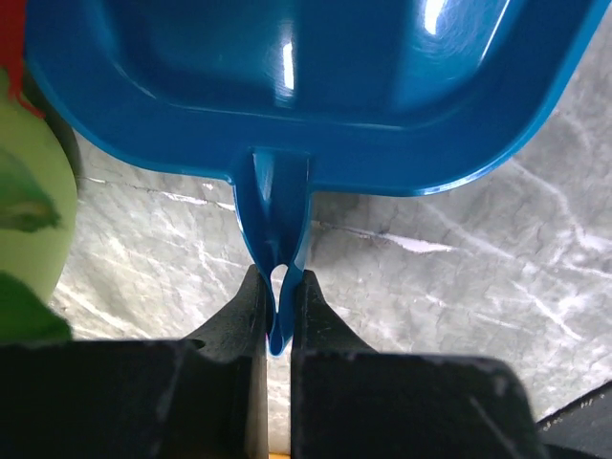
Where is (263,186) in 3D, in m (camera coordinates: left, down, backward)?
(0.012, -0.013, -0.108)

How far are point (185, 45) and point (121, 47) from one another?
0.018 meters

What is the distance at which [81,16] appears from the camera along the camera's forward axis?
0.093 meters

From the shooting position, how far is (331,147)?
99 mm

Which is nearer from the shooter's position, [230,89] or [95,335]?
[230,89]

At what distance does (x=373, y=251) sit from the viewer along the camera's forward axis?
144 mm

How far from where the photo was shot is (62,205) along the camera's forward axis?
0.126 m

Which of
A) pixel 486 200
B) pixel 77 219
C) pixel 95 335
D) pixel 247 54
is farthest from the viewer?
pixel 95 335

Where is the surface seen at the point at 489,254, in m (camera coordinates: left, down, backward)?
(-0.067, 0.008, -0.135)

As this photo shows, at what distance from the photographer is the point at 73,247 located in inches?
6.91

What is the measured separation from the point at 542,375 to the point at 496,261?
0.093 meters

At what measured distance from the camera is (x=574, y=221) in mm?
119

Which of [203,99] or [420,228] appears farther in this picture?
[420,228]

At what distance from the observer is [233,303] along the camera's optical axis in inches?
4.13

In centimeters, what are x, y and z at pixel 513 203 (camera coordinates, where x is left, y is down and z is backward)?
(-6.6, -0.9, -11.7)

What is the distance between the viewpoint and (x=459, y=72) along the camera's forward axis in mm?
92

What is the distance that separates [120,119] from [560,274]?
15.5 cm

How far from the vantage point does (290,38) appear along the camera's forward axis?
0.309 feet

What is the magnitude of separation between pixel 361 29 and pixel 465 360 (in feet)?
0.273

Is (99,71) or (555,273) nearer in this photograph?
(99,71)

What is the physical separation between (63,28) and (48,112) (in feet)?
0.144

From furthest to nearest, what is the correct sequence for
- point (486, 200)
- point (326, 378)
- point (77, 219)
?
1. point (77, 219)
2. point (486, 200)
3. point (326, 378)

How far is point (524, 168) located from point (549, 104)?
0.129 feet
